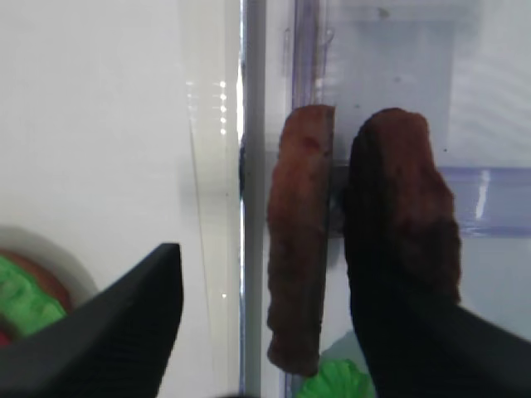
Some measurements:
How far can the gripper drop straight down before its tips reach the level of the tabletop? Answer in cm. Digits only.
7.8

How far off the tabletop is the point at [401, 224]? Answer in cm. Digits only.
9.2

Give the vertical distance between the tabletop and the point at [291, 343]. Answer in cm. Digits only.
8.7

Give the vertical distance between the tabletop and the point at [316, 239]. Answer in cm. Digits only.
8.8

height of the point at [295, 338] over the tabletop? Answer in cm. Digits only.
8.8

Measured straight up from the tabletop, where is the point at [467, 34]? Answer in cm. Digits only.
0.0

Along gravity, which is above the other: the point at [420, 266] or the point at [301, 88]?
point at [420, 266]

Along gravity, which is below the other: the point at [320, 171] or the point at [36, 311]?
point at [36, 311]

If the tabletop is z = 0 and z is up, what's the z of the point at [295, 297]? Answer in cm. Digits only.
9.0

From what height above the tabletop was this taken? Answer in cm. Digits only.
19.1

